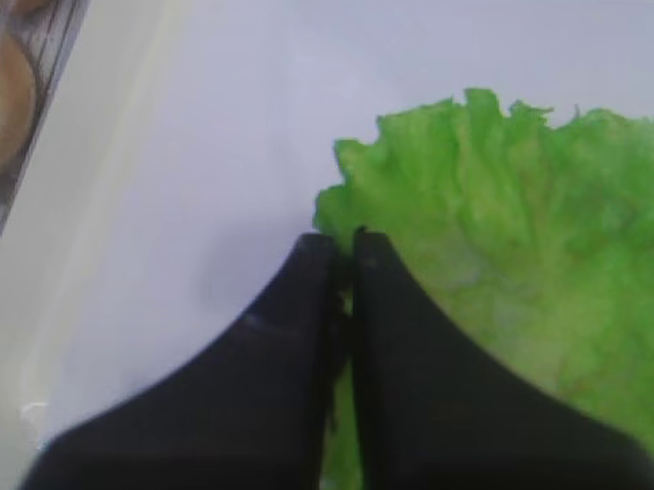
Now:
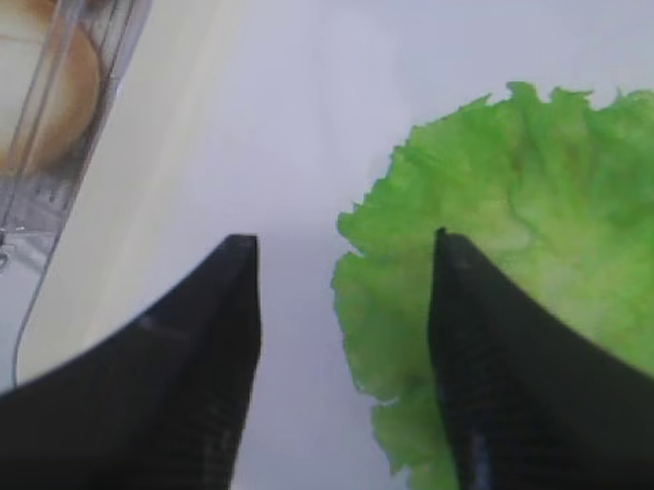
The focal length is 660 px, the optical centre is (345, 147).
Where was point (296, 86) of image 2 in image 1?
[241, 102]
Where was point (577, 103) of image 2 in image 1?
[534, 121]
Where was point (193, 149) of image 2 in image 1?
[134, 172]
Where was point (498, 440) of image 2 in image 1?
on the gripper
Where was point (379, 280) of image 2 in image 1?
hidden
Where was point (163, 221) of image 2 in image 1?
[103, 250]
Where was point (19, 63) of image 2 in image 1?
out of view
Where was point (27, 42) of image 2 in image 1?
out of view
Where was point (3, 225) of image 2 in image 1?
out of view
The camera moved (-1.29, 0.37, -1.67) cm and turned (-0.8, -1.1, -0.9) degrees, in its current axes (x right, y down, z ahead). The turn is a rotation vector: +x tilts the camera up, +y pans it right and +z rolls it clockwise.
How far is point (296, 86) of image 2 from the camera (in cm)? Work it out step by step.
In image 1: (241, 102)
Lens distortion: small
Without the rotation = (241, 102) rotated by (0.8, 1.1, 0.9) degrees = (255, 91)
Shift in x = 255 - 296 = -41 px
Pixels from centre = 255 - 345 = -90 px
Depth = (focal length · move right - pixels from centre · move ahead) / shift = (660 · (-1.29) - (-90) · (-1.67)) / (-41) = (-851.4 - 150.3) / (-41) = -1001.7 / (-41) = 24.4 cm
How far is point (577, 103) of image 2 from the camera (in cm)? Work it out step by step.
In image 1: (534, 121)
Lens distortion: small
Without the rotation = (534, 121) rotated by (0.8, 1.1, 0.9) degrees = (548, 115)
Shift in x = 548 - 577 = -29 px
Pixels from centre = 548 - 345 = 203 px
Depth = (focal length · move right - pixels from centre · move ahead) / shift = (660 · (-1.29) - 203 · (-1.67)) / (-29) = (-851.4 - (-339.01)) / (-29) = -512.39 / (-29) = 17.7 cm
